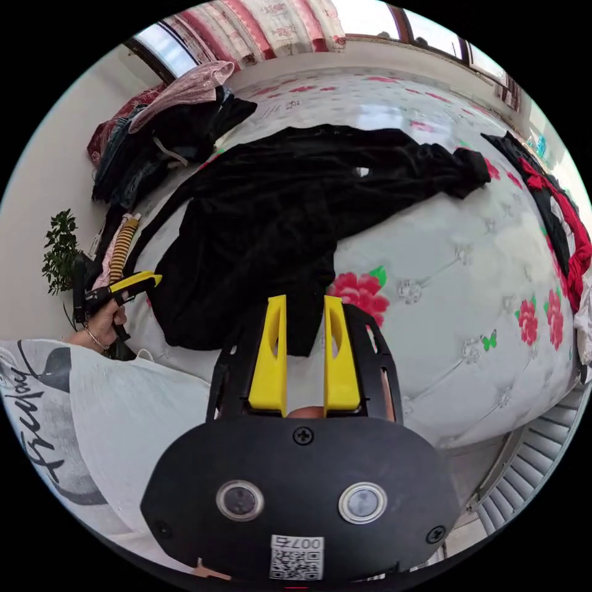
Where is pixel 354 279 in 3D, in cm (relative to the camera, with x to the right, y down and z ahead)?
(11.0, -3.8, 29.6)

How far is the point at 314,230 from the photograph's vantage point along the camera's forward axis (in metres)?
0.326

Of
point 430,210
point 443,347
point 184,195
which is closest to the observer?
point 443,347

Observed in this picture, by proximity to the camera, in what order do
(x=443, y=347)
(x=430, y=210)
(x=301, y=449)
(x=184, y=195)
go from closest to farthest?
(x=301, y=449), (x=443, y=347), (x=430, y=210), (x=184, y=195)

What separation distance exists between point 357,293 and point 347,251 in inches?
3.26

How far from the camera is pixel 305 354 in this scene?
282mm

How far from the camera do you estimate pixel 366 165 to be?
33.8 centimetres

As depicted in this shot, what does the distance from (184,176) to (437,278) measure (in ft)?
3.515

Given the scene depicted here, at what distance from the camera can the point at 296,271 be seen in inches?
12.56

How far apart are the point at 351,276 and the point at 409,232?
0.522 feet

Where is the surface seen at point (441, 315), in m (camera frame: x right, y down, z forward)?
(0.257, 0.025, 0.235)

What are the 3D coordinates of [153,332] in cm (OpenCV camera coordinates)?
(-41.9, 9.6, 41.4)

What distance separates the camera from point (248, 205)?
1.291 ft

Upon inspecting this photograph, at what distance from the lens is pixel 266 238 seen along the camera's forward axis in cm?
33.6

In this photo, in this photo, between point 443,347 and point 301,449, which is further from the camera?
point 443,347

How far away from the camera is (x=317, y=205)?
33.9 cm

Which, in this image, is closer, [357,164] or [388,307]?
[388,307]

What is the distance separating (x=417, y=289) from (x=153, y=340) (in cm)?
67.0

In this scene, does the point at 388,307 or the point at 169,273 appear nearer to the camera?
the point at 388,307

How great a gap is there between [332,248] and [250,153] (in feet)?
1.614

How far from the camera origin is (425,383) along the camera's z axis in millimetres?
217

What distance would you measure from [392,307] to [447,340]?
0.120 metres

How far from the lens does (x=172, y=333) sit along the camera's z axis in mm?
349
